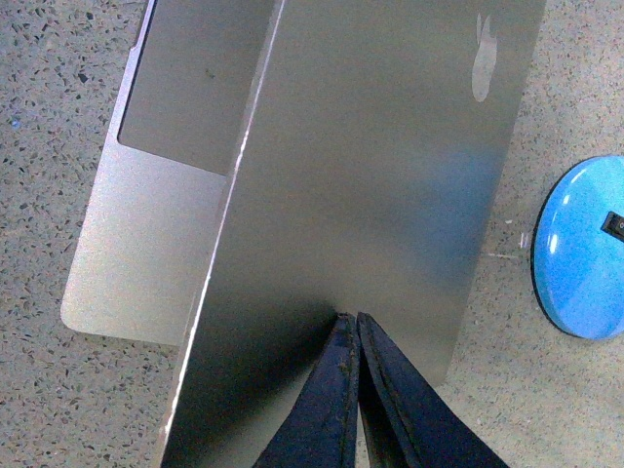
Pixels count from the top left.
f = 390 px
- camera depth of the lid seen at (380, 175) (cm): 10.3
- farther from camera (the point at (537, 166) vs the point at (15, 321)): point at (537, 166)
- the point at (390, 352) z distance from camera (cm): 8.1
